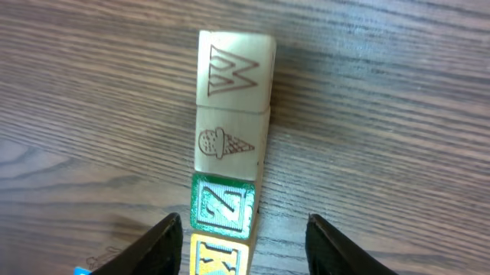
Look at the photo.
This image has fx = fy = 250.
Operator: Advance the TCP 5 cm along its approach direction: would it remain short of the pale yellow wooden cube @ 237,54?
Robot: No.
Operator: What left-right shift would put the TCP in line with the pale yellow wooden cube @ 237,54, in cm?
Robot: Left 0.2 cm.
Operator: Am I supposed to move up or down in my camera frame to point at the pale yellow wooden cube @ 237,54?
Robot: Up.
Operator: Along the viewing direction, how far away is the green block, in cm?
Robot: 11.3 cm.
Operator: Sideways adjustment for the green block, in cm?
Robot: Left 0.9 cm.
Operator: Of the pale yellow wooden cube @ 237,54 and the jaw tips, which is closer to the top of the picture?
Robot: The pale yellow wooden cube @ 237,54.
